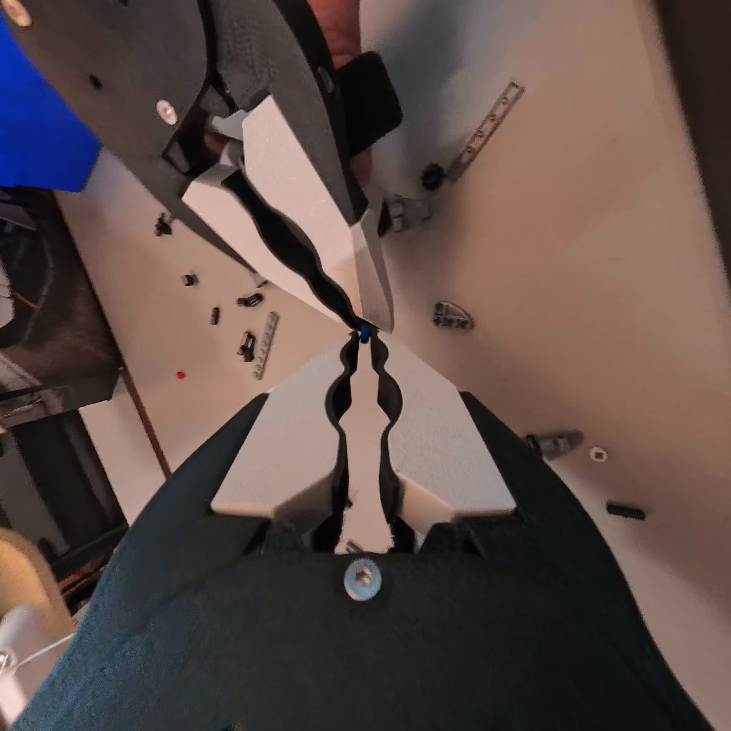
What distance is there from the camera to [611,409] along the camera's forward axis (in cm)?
16.6

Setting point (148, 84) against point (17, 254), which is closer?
point (148, 84)

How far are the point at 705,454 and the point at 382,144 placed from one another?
241 millimetres

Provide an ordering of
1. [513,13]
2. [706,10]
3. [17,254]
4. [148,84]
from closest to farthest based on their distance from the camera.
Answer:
[148,84], [706,10], [513,13], [17,254]

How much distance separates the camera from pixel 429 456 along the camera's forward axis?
0.07m

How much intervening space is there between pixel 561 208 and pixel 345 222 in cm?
12.1

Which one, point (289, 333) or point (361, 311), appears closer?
point (361, 311)

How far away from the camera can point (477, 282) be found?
0.18 meters

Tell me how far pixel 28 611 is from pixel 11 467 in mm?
1098

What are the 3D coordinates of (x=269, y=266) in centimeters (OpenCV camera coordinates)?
(-4.2, -4.4, 13.6)

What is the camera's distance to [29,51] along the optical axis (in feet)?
0.30

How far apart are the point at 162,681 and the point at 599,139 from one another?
22.5 centimetres

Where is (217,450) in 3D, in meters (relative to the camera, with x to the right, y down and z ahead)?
(-0.037, 0.021, 0.076)

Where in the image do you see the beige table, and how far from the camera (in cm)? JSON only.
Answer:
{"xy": [554, 297], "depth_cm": 16.5}

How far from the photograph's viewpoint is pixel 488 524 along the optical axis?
2.40 inches

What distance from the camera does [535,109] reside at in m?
0.15

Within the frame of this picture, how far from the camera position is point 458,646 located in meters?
0.04

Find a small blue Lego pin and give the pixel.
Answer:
[364,332]

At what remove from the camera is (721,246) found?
133mm
